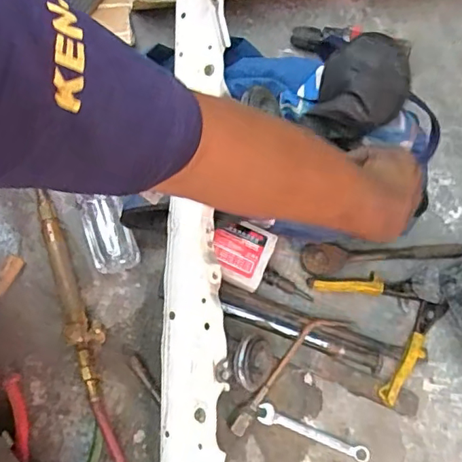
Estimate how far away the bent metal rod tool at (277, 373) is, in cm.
69.0
